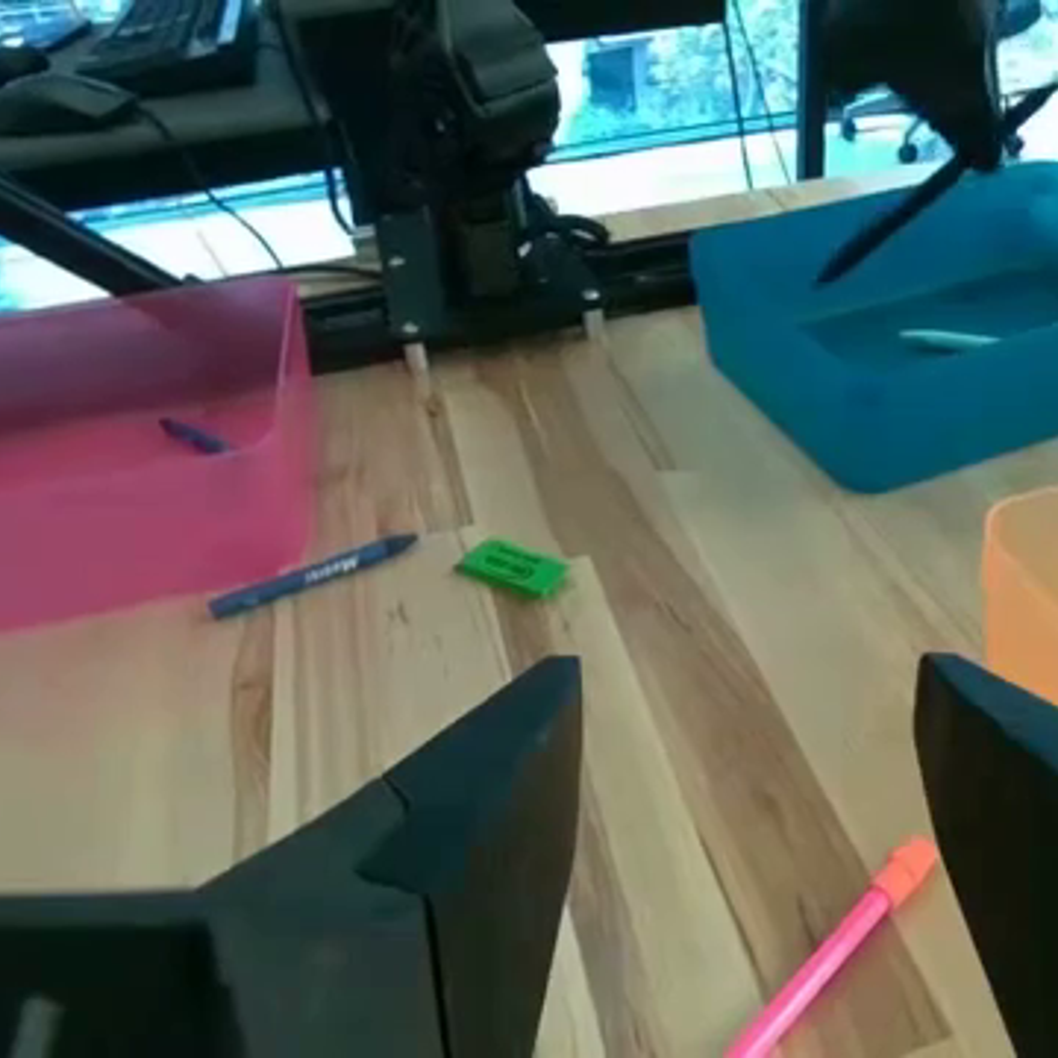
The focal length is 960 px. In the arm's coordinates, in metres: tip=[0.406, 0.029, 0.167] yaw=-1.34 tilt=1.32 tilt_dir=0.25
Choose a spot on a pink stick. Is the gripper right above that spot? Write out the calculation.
Pink stick: at (844, 941)
Spot straight below the gripper: below the picture
Offset right in the picture: about 0.025 m
Offset up in the picture: about 0.071 m
Picture right, in the arm's axes = (cos(yaw), sin(yaw)) = (cos(-1.34), sin(-1.34)) = (0.229, -0.973)
Picture up, in the arm's axes = (-sin(yaw), cos(yaw)) = (0.973, 0.229)
Move = offset right * picture right + offset up * picture up = 0.025 * (0.229, -0.973) + 0.071 * (0.973, 0.229) = (0.075, -0.008) m
New position = tip + move = (0.406, 0.029) + (0.075, -0.008) = (0.481, 0.021) m
Length of the move = sqrt(0.075^2 + (-0.008)^2) = 0.075 m
Lined up (within 0.02 m)? 0.075 >= 0.02, so no
